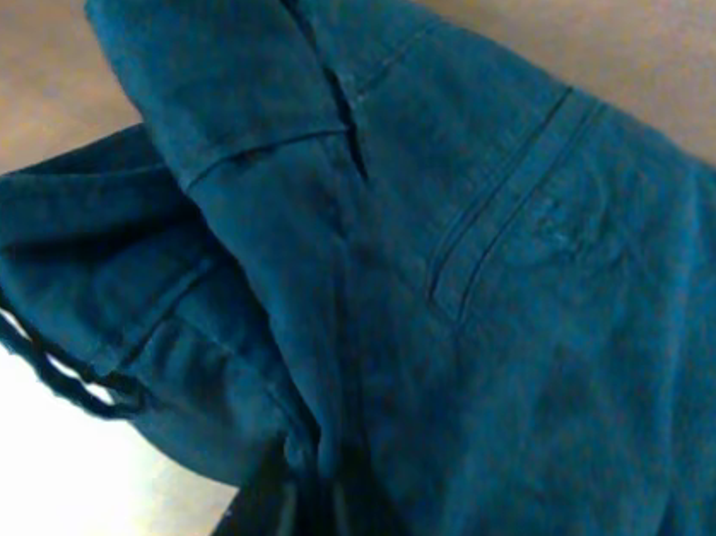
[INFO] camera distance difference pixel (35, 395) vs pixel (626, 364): 38 mm
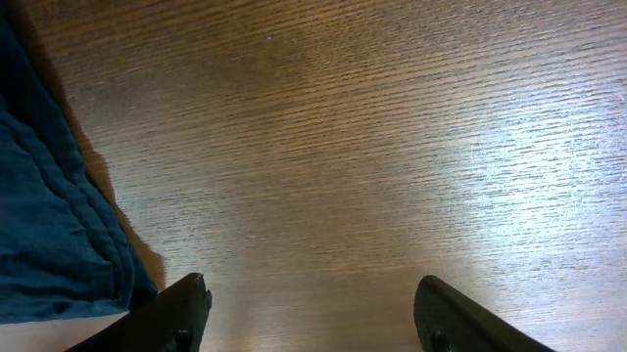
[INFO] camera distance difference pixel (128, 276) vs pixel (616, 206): 49 mm
